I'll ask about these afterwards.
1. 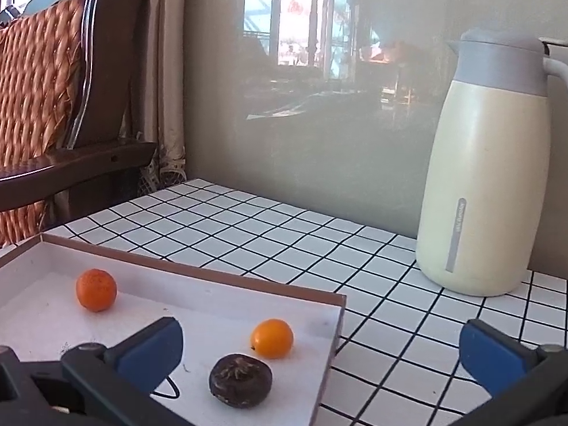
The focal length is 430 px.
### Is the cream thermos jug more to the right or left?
right

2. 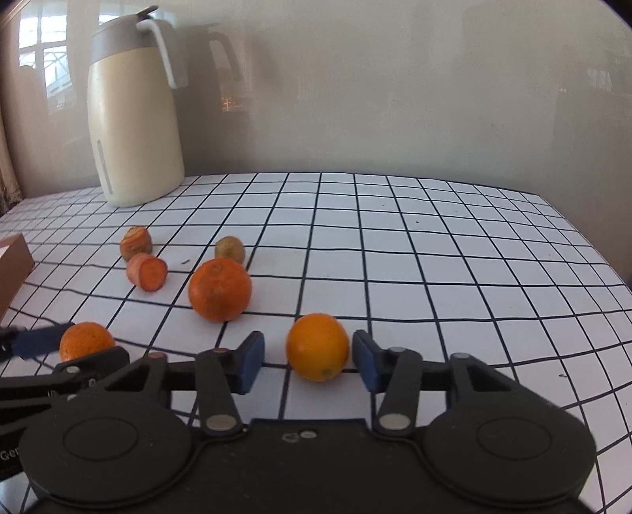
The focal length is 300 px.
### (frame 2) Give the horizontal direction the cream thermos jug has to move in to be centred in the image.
right

